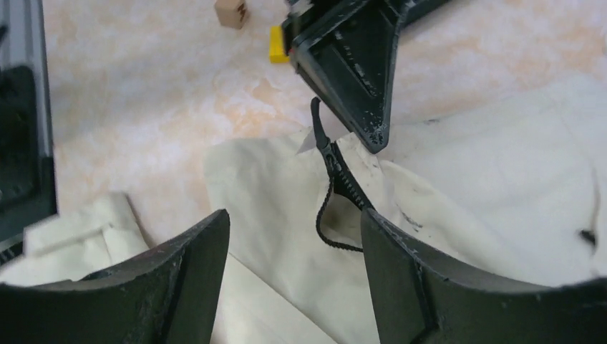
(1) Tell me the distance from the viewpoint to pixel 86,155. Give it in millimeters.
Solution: roughly 340 millimeters
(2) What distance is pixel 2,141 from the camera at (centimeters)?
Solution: roughly 33.4 centimeters
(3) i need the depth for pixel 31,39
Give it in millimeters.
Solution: roughly 425 millimeters
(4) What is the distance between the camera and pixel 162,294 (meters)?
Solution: roughly 0.075 meters
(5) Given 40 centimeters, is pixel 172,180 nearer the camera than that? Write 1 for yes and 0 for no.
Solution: 1
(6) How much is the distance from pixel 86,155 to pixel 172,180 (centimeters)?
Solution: roughly 11.1 centimeters
